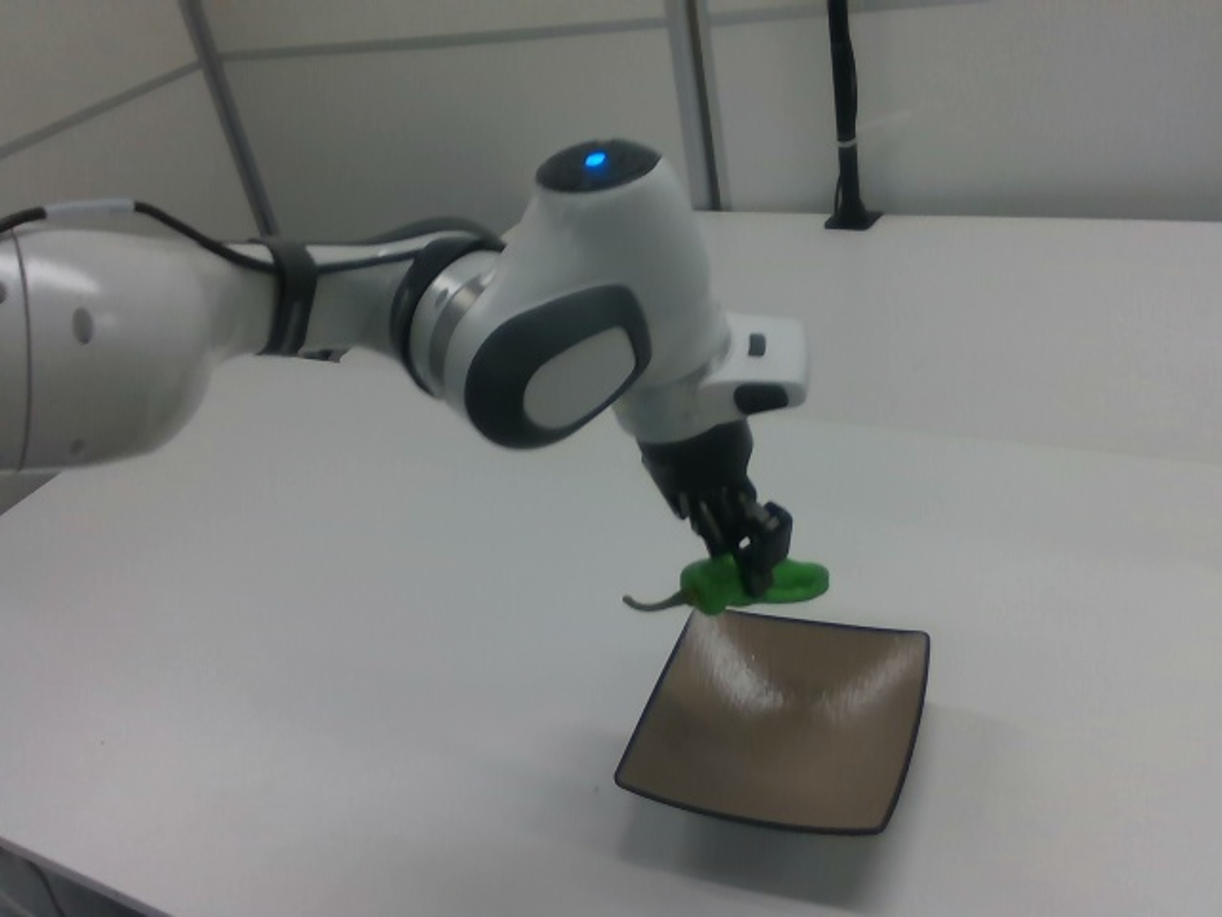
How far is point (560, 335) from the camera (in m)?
0.61
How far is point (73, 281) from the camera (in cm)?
48.4
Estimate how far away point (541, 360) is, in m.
0.61
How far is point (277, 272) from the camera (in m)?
0.64
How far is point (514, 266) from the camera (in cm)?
62.4
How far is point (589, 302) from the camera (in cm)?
62.3
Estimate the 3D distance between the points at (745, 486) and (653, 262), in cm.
19.3
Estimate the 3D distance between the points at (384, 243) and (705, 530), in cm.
31.5
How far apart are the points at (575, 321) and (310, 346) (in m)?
0.17
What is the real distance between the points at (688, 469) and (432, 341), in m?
0.19
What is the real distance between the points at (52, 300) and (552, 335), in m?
0.24
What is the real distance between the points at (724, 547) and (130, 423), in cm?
47.7
